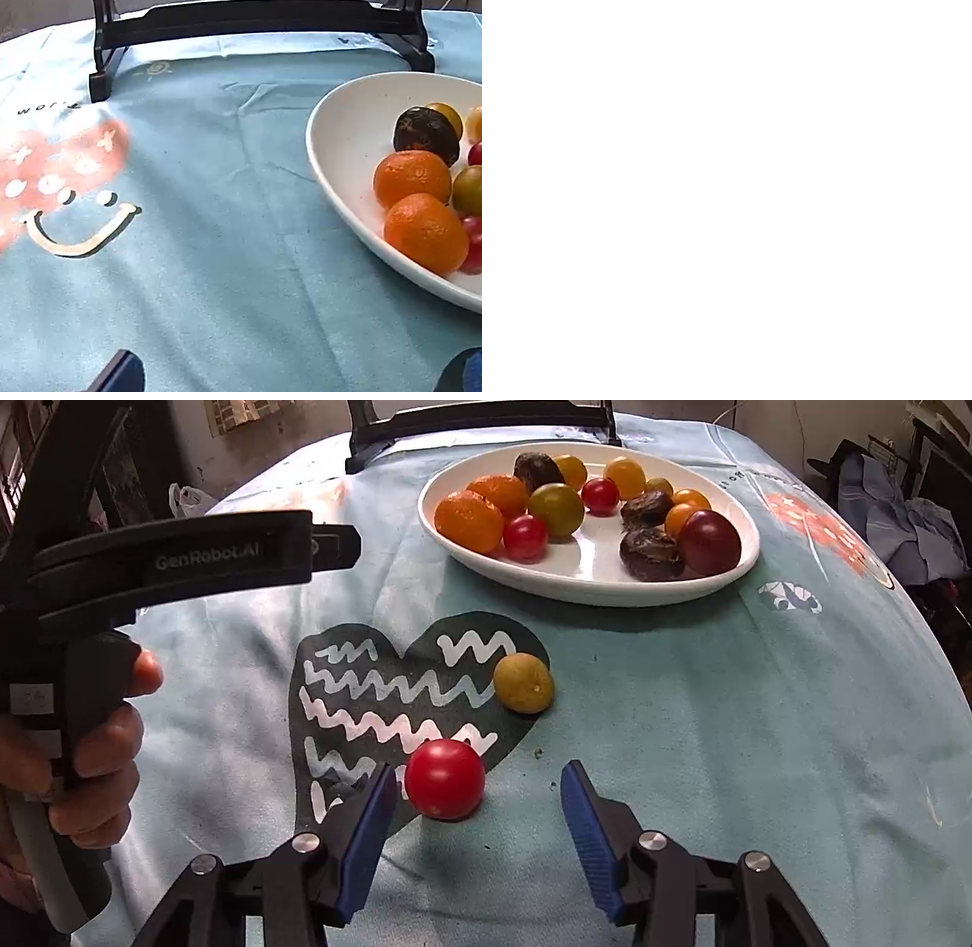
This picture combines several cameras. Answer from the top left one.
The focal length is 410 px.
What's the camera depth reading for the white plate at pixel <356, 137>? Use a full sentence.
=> Judging by eye, the white plate at pixel <356, 137> is 28.9 centimeters from the camera.
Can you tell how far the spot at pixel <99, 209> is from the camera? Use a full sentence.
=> Looking through the camera, the spot at pixel <99, 209> is about 25.4 centimeters away.
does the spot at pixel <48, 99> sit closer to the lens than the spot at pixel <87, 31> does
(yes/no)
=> Yes
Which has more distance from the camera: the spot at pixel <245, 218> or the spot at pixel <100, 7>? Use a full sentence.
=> Of the spot at pixel <100, 7> and the spot at pixel <245, 218>, the camera is farther from the spot at pixel <100, 7>.
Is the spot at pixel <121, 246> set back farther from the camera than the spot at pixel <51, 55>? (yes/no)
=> No
